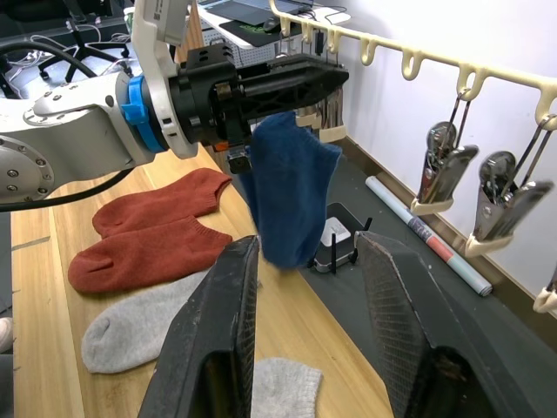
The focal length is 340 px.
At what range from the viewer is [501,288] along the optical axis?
105.6cm

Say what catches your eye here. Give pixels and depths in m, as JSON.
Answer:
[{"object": "blue sock", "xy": [286, 192], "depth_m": 0.326}]

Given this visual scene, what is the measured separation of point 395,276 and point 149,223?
44.7 cm

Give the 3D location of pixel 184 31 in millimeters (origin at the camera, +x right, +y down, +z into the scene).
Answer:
(-60, -110, 210)

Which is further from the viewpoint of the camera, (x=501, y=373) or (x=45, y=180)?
(x=45, y=180)

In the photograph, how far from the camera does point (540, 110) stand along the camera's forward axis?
178mm

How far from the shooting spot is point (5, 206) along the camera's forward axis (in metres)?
0.234

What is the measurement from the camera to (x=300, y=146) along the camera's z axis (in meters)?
0.300

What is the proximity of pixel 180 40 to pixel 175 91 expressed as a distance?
0.031 meters

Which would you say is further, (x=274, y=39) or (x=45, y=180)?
(x=274, y=39)

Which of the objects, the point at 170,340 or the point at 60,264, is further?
the point at 60,264

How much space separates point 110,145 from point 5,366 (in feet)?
1.044

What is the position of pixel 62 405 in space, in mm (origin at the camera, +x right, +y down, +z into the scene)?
(-208, 188, 320)

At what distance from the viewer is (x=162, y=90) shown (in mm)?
211

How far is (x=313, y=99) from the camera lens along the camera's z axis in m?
0.239

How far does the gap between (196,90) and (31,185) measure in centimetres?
12.9

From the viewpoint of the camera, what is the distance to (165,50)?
0.209 metres

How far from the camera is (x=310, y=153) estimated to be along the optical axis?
31.2 centimetres
